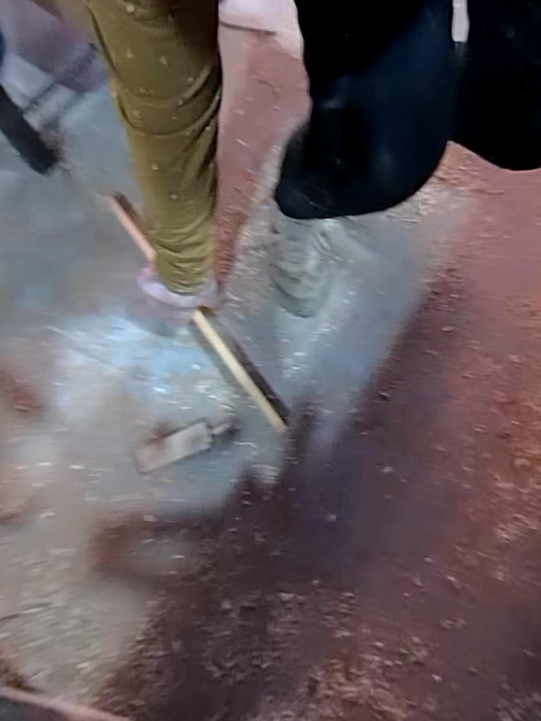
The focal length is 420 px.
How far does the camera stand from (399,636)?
598 millimetres

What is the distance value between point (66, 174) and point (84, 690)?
0.822 m

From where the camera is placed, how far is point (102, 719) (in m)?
0.574

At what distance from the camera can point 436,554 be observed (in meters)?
0.623

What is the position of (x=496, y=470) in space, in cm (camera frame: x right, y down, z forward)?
(35.4, 17.2, 65.8)

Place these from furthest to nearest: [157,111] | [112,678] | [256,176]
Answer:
1. [256,176]
2. [112,678]
3. [157,111]

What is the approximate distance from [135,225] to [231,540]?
523mm

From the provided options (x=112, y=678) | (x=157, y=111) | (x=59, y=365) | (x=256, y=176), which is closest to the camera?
(x=157, y=111)

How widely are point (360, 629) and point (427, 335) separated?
0.461m

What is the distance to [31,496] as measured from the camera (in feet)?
2.123

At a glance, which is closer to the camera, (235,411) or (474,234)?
(235,411)

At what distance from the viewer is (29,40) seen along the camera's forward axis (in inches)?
28.35

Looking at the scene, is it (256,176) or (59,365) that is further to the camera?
(256,176)

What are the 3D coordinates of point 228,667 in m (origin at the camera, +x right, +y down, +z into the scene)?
(-0.059, 0.430, 0.590)

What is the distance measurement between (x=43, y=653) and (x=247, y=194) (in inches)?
30.90

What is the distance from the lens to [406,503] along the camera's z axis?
0.639 metres

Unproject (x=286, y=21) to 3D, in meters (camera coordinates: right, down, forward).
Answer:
(0.032, -0.657, 0.816)

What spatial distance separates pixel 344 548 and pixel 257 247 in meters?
0.511

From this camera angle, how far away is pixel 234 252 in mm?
730

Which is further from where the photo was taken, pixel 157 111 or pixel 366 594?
pixel 366 594

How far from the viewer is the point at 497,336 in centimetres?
70.5

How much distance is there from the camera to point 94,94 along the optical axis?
2.602 feet

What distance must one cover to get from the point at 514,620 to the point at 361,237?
2.095 feet
